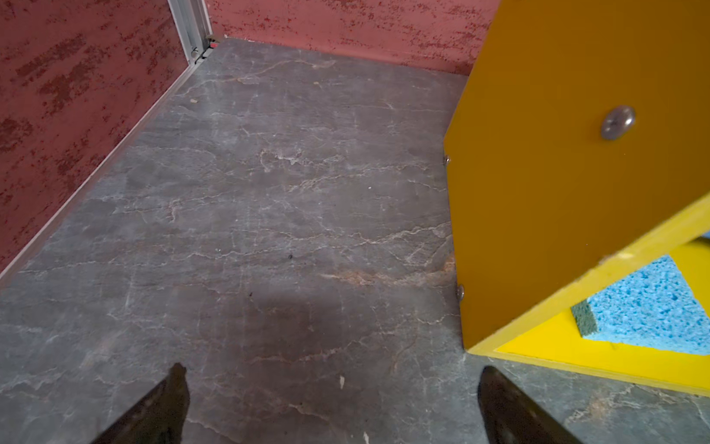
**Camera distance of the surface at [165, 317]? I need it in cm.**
18.4

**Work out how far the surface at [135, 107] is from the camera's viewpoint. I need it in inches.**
13.5

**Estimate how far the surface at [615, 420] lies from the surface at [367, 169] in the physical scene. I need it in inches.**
9.1

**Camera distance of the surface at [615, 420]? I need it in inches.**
7.3

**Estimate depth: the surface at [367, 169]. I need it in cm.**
27.9

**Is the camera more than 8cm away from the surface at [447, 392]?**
Yes

